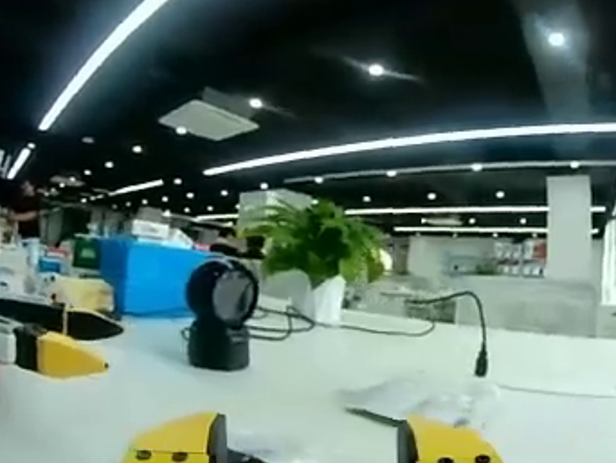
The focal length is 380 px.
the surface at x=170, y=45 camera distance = 317.7cm
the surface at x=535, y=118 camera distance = 342.0cm
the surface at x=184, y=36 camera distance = 303.6cm
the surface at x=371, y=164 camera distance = 512.4cm
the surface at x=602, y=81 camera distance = 253.1cm
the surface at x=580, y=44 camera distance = 221.0cm
